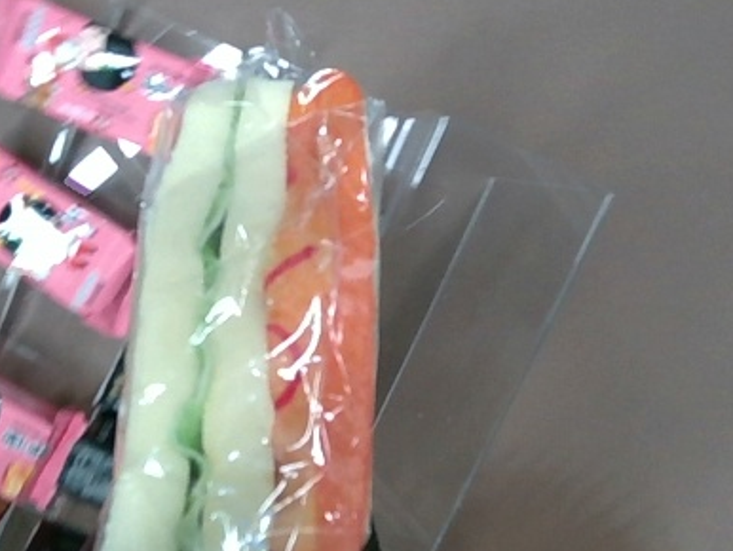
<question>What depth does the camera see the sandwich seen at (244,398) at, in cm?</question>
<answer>~13.0 cm.</answer>
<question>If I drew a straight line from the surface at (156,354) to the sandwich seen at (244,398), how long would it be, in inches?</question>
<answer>~0.7 in.</answer>
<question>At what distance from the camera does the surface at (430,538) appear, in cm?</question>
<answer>~47.4 cm.</answer>
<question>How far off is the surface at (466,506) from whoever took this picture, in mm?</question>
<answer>~473 mm.</answer>
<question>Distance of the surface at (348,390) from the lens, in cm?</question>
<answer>~13.7 cm.</answer>
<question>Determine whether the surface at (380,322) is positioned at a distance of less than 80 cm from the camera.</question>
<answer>Yes.</answer>
